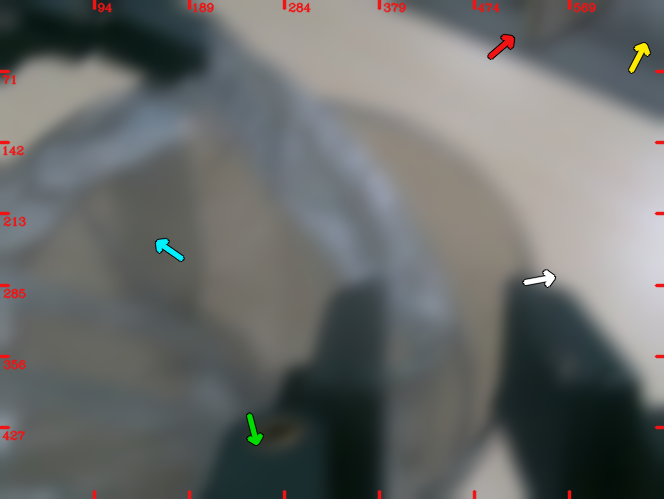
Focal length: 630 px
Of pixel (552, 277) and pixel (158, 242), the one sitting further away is pixel (552, 277).
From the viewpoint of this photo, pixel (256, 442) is 0.067 meters away.
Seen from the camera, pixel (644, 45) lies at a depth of 1.856 meters.
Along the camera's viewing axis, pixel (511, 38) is 1.886 meters out.
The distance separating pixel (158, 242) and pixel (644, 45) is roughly 2.040 meters.
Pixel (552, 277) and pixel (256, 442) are 0.340 meters apart.
